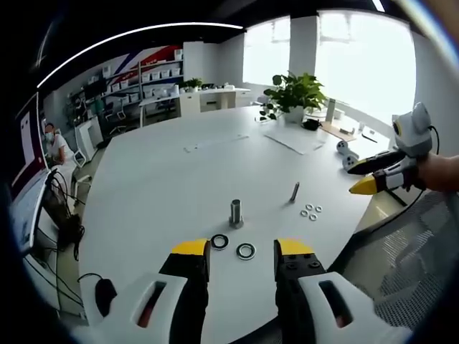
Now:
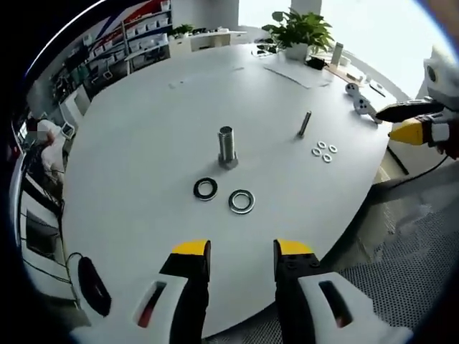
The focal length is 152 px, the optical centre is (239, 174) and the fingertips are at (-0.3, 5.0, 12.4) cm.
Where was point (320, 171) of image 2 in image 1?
[306, 228]
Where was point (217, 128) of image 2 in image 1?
[230, 200]
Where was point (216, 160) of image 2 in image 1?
[227, 221]
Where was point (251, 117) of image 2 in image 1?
[254, 186]
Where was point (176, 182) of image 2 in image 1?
[190, 233]
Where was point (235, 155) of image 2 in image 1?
[241, 218]
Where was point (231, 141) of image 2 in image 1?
[239, 209]
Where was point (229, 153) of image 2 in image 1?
[238, 217]
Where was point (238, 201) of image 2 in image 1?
[244, 251]
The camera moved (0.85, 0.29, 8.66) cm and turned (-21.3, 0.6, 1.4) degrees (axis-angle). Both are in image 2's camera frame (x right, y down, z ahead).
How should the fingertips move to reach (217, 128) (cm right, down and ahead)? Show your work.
Same point in image 1: (230, 200)
Lens distortion: too large to triangulate
Depth ≈ 28.9 cm
Right of the camera ≈ -4.4 cm
Down from the camera ≈ -9.0 cm
From the fingertips = (right, down, depth) - fingertips = (-4.4, -9.0, 28.9) - (-0.3, 5.0, 12.4) = (-4.1, -14.0, 16.5) cm
Would closing now pinch that exact spot? no
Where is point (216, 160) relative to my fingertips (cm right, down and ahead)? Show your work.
Same point in image 1: (227, 221)
Lens distortion: small
Corrected for the turn = (227, 221) rotated by (21.3, -0.6, -1.4) degrees = (226, 163)
Shift in x = 226 - 216 = 10 px
Pixels from centre = 226 - 239 = -13 px
Depth = (focal length * move right - pixels from centre * move ahead) / shift = (152 * 0.85 - (-13) * 8.66) / 10 = (129.2 - (-112.58)) / 10 = 241.78 / 10 = 24.2 cm
Right of the camera = (x - centre x) * depth / focal length = (216 - 239) * 24.2 / 152 = -3.7 cm
Down from the camera = (y - centre y) * depth / focal length = (160 - 174) * 24.2 / 152 = -2.2 cm
From the fingertips = (right, down, depth) - fingertips = (-3.7, -2.2, 24.2) - (-0.3, 5.0, 12.4) = (-3.4, -7.2, 11.8) cm
Would closing now pinch that exact spot? no
